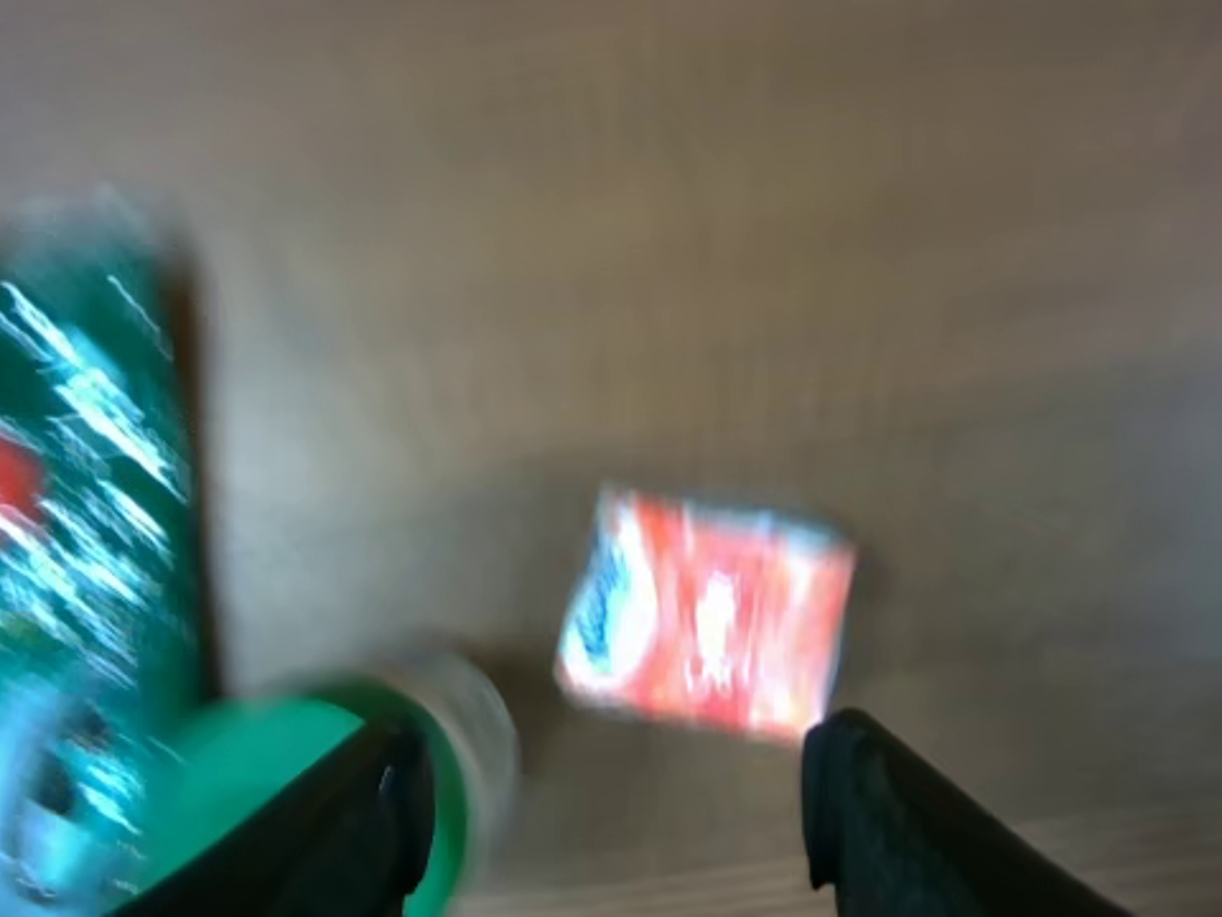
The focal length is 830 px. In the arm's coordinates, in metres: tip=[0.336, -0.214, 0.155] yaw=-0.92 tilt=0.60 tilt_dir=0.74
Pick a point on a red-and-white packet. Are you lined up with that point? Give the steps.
Red-and-white packet: at (709, 612)
Going straight down, the gripper lands at: (655, 651)
Offset right in the picture ≈ 0.015 m
Offset up in the picture ≈ 0.011 m
Picture right, in the arm's axes = (cos(yaw), sin(yaw)) = (cos(-0.92), sin(-0.92)) = (0.606, -0.796)
Picture up, in the arm's axes = (-sin(yaw), cos(yaw)) = (0.796, 0.606)
Move = offset right × picture right + offset up × picture up = 0.015 × (0.606, -0.796) + 0.011 × (0.796, 0.606) = (0.018, -0.005) m
Target = tip + move = (0.336, -0.214) + (0.018, -0.005) = (0.354, -0.219) m
Length of the move = √(0.018² + (-0.005)²) = 0.019 m
Lined up (within 0.02 m)? 0.019 < 0.02, so yes
